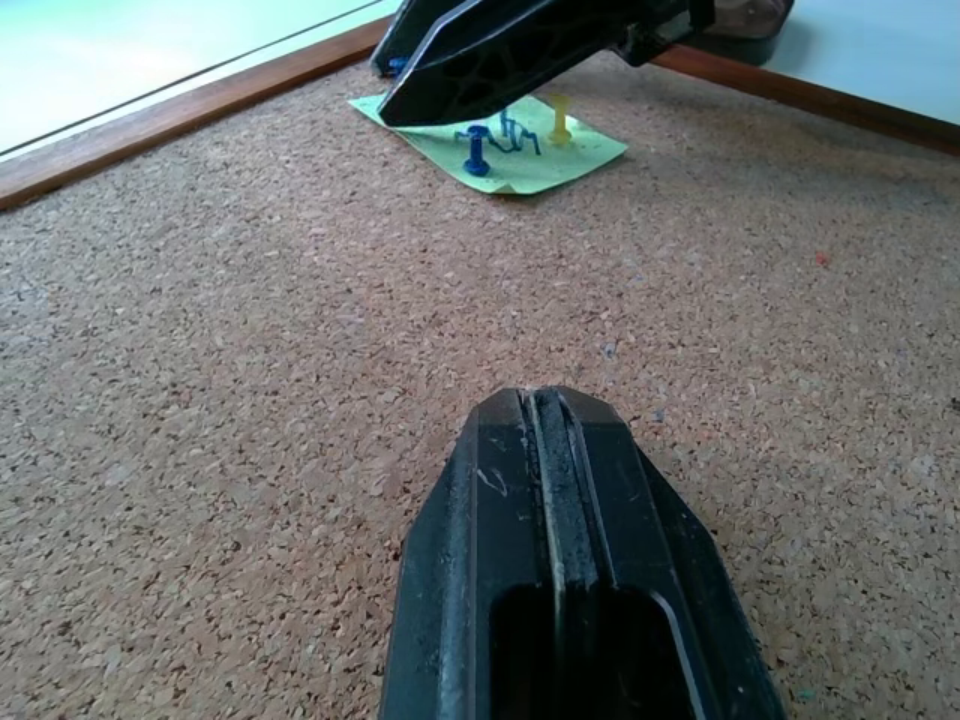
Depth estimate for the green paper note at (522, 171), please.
~6.6 inches.
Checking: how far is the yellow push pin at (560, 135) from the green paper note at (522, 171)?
~0.9 inches.
